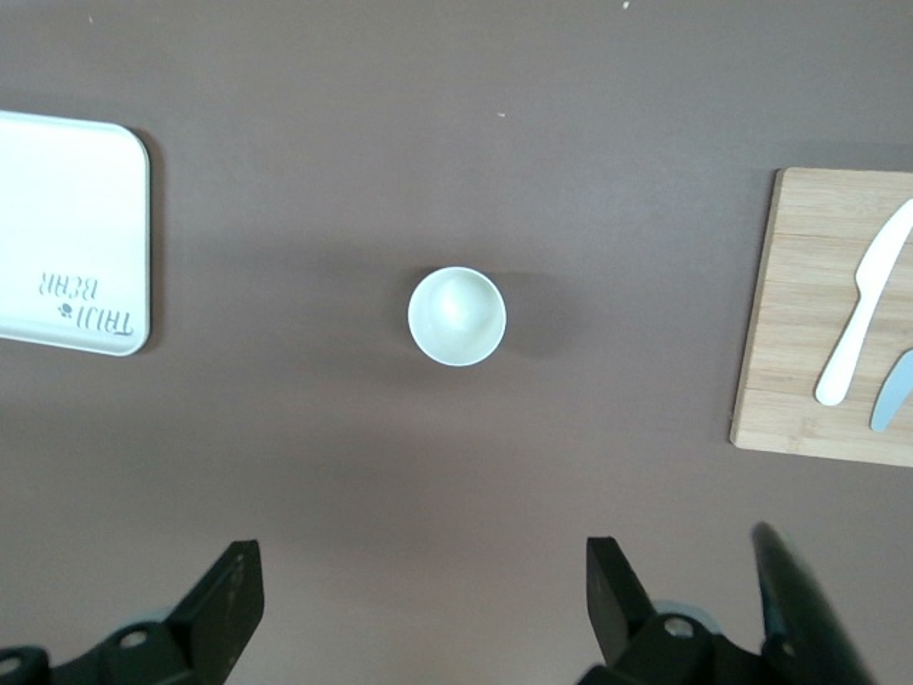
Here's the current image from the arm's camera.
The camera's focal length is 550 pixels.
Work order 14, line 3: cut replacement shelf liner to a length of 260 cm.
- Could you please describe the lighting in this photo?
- Soft and somewhat dim, with gentle shadows.
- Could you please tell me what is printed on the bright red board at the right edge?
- The board at the right edge is actually a light wood colour rather than red, and no printing is visible on it.
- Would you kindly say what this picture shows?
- It shows a grey-brown surface seen from above with a small round white cup or bowl in the middle, a white tray-like object with lettering on the left, a wooden board holding a white knife and a pale blue utensil on the right, and black gripper parts along the bottom.
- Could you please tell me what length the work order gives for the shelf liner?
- The work order gives a length of 260 cm for the shelf liner.
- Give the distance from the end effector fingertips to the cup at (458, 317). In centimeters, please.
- 33.9 centimeters
